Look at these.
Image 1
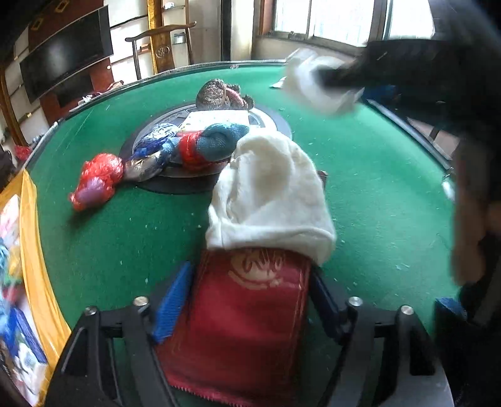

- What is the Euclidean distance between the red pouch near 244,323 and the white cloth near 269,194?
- 7.2 centimeters.
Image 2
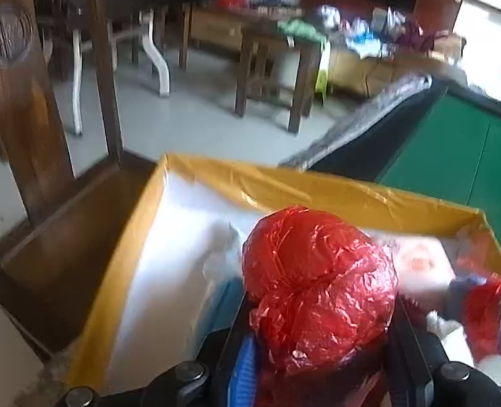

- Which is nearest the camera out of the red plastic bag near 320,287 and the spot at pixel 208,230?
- The red plastic bag near 320,287.
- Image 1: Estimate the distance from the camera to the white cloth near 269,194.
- 11.2 centimeters.
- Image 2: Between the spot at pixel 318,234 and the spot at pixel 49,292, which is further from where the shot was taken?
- The spot at pixel 49,292.
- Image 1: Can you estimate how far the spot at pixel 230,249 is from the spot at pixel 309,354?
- 9.1 centimeters.
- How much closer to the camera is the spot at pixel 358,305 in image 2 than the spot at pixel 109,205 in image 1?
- 7.5 centimeters.
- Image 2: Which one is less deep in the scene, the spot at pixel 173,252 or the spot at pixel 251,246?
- The spot at pixel 251,246.
